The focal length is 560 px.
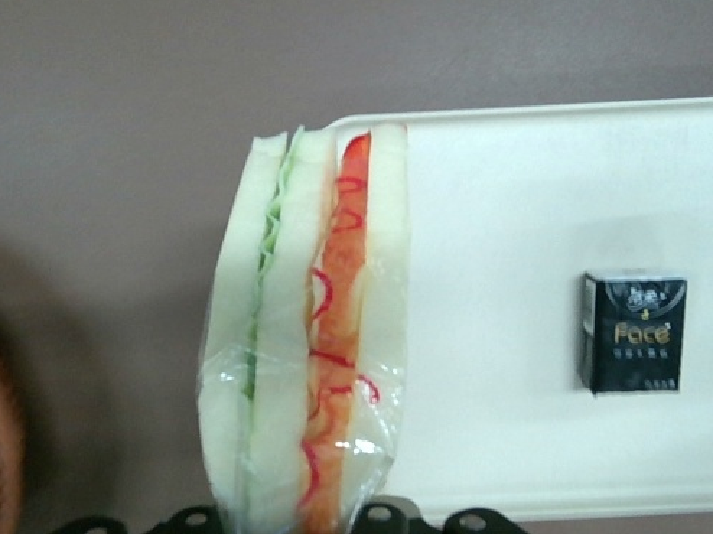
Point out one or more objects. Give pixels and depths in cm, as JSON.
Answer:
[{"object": "sandwich", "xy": [316, 352], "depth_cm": 13.0}]

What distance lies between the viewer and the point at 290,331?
13.3cm

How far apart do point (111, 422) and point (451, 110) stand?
300 mm

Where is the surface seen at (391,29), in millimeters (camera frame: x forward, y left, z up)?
(331, -21, 138)

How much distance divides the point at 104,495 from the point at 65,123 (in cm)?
24.9

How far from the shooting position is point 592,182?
33.9 centimetres

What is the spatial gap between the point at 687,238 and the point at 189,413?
1.114ft

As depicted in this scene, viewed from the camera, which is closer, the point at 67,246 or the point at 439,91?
the point at 439,91

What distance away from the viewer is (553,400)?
363 millimetres

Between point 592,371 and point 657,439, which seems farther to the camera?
point 657,439

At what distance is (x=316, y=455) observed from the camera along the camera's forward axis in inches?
4.71

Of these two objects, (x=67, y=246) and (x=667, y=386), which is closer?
(x=667, y=386)

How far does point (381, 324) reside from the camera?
13.4 centimetres

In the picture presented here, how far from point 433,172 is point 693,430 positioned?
24.5cm

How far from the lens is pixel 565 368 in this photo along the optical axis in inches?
14.12

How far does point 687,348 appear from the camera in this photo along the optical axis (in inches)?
13.92

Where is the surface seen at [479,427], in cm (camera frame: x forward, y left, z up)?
(36.7, -8.2, -10.7)

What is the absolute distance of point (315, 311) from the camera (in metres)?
0.135
